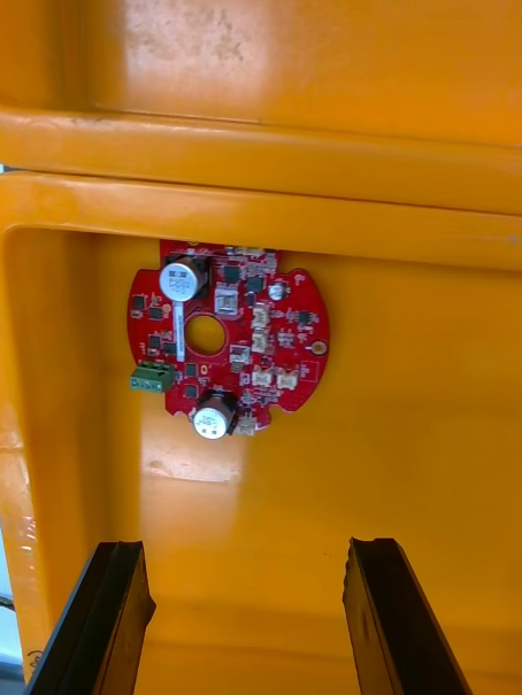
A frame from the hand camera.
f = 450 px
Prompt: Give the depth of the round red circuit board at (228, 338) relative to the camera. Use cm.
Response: ~19.9 centimeters

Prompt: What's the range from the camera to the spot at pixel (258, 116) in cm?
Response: ~17.1 centimeters

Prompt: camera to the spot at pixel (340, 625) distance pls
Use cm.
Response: ~27.9 centimeters

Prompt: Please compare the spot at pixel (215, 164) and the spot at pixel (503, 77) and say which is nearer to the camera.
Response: the spot at pixel (215, 164)

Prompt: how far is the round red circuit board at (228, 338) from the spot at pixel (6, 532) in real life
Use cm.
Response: ~12.3 centimeters

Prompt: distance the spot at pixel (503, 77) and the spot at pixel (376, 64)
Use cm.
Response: ~4.7 centimeters

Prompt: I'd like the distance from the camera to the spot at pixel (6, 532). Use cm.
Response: ~18.4 centimeters

